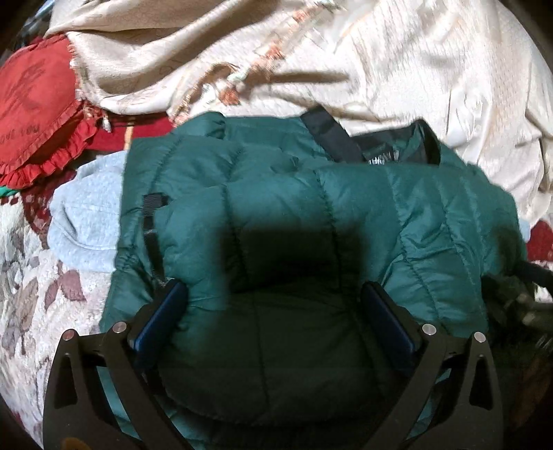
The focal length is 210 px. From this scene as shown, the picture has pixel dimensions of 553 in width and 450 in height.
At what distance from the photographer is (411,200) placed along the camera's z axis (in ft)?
0.375

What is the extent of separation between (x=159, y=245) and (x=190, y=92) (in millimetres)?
210

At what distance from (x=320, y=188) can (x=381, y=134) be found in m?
0.171

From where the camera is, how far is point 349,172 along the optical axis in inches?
4.37

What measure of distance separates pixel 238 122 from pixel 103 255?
0.181 metres

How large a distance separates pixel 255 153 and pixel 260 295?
10.3 centimetres

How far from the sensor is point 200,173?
5.21 inches

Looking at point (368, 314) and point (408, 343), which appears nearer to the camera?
point (408, 343)

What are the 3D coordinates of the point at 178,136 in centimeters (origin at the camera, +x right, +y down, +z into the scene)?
(-7.7, -7.4, 15.0)

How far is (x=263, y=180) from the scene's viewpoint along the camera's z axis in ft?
0.345

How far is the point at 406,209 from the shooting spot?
11.3 centimetres

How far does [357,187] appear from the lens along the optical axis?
108mm

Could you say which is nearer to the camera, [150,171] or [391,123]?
[150,171]

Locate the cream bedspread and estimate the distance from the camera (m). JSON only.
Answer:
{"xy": [397, 69], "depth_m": 0.210}

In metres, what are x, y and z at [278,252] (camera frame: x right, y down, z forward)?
(0.002, 0.012, 0.100)

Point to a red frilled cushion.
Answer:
(38, 111)

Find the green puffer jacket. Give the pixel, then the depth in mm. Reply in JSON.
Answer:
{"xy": [311, 221], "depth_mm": 102}

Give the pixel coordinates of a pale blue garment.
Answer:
(86, 211)

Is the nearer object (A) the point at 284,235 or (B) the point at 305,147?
(A) the point at 284,235

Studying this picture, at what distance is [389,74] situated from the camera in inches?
8.43

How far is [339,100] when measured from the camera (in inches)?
8.47
